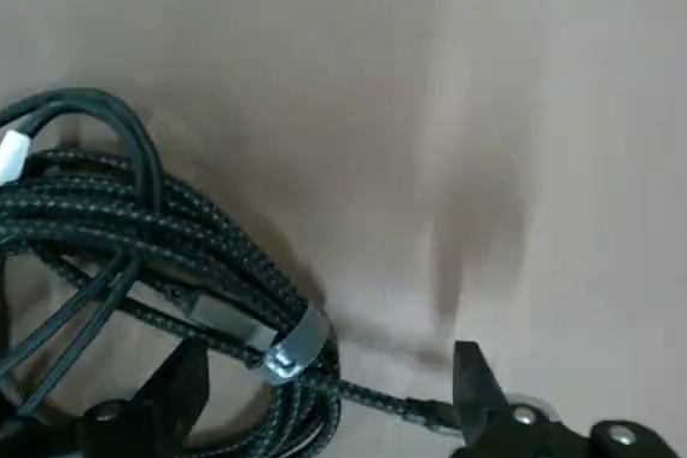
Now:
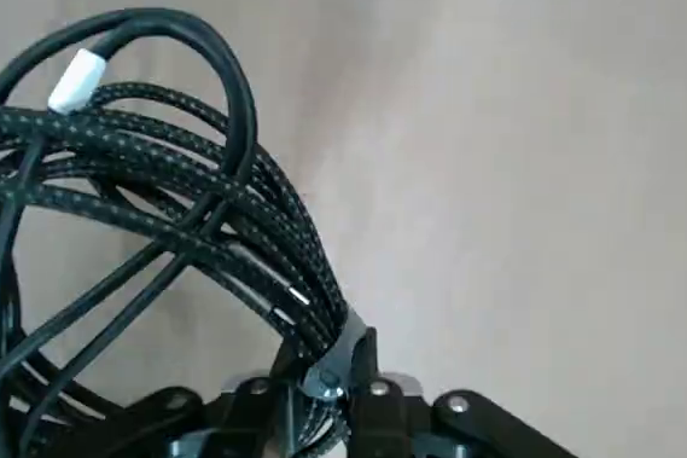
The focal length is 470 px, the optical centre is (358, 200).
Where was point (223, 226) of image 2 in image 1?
moved
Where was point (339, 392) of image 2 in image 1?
moved
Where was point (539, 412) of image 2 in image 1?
out of view
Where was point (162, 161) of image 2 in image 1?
moved
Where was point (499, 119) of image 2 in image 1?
out of view
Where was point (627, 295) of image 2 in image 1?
out of view
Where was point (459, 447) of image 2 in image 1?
on the gripper
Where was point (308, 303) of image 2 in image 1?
moved
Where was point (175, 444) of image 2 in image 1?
on the gripper
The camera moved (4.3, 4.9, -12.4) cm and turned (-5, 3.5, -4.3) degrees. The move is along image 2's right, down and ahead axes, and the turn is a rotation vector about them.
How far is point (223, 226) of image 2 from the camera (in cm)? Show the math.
Match in image 1: it moved, so can't triangulate
Depth by eye ≈ 13.9 cm
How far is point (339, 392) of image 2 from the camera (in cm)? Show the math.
Match in image 1: it moved, so can't triangulate
Depth by eye ≈ 13.5 cm
